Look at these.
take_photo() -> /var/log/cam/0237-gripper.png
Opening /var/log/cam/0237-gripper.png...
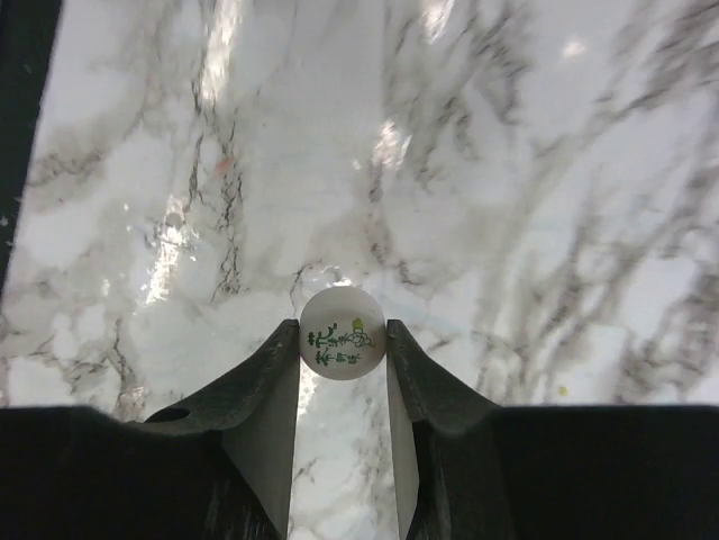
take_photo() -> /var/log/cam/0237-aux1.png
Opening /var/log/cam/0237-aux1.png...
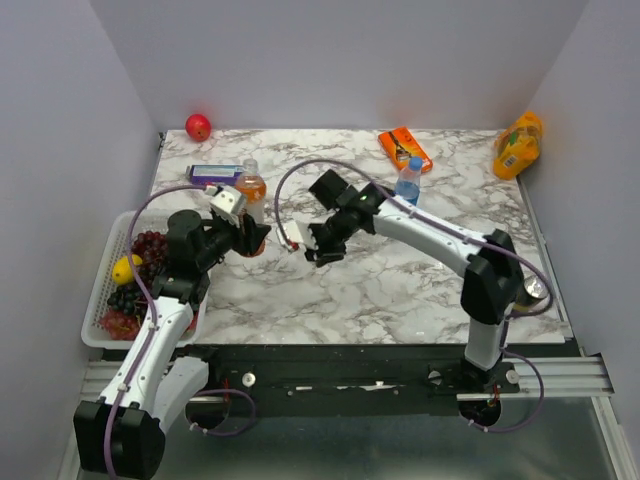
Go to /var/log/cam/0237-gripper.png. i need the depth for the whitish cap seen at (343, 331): ~5.4 inches
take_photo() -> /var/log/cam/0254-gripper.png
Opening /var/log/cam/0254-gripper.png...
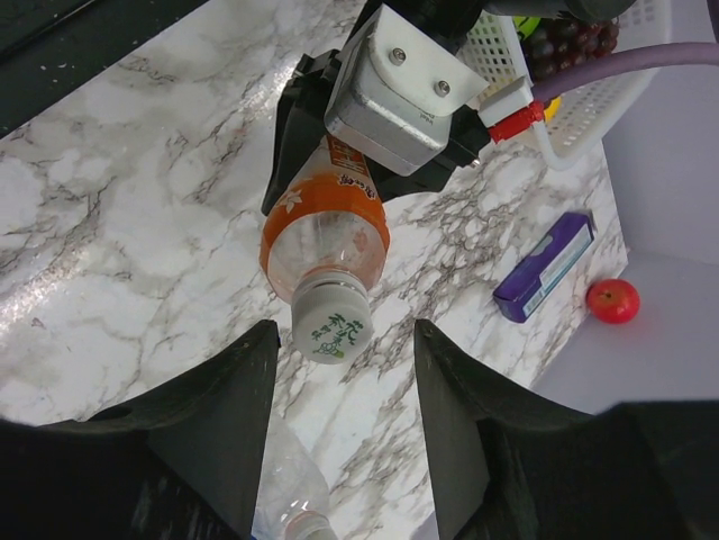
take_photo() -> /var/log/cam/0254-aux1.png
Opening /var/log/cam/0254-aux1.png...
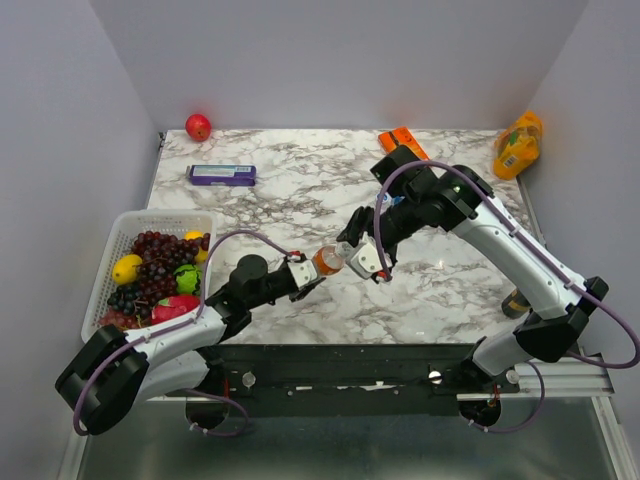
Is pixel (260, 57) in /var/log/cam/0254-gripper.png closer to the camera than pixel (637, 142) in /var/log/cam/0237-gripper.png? nope
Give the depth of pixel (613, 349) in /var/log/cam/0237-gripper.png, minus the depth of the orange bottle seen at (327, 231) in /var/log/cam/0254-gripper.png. 3.8 inches
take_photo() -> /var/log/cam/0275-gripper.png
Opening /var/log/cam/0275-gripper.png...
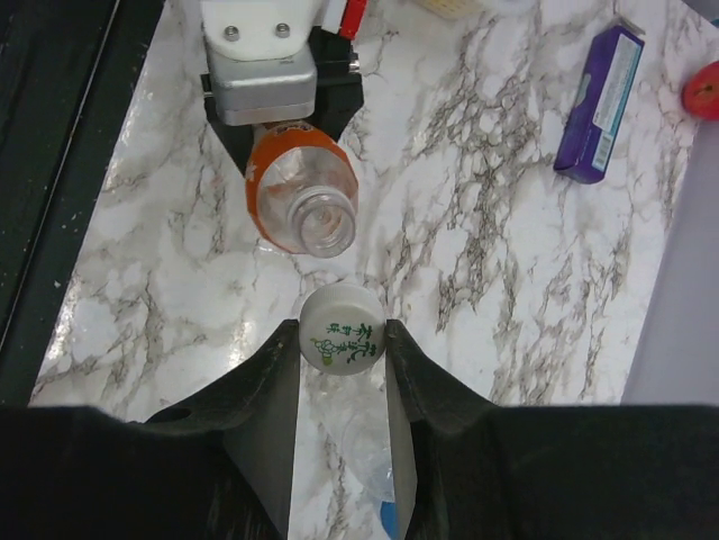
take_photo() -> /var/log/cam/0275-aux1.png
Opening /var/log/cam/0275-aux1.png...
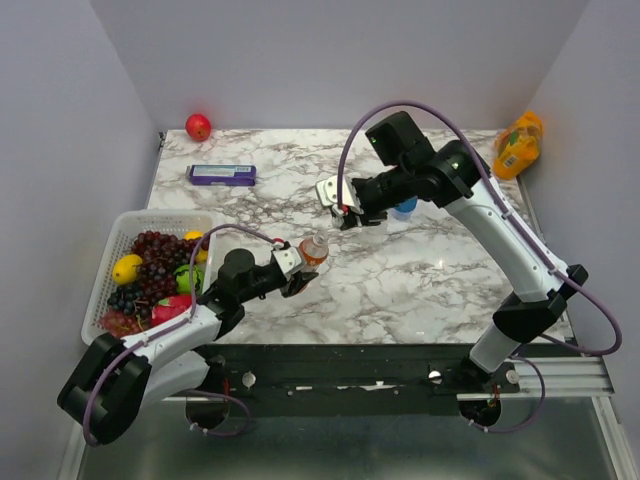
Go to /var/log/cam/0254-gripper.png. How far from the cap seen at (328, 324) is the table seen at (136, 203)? ~10.6 inches
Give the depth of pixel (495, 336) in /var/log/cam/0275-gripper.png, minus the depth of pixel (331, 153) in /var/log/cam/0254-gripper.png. 13.1 inches
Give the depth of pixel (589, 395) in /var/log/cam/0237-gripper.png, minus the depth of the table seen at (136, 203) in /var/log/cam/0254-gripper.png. -2.6 inches
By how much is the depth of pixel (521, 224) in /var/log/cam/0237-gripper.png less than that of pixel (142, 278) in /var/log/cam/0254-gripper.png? 4.6 inches
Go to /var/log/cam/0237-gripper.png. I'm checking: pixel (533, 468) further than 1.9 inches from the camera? nope
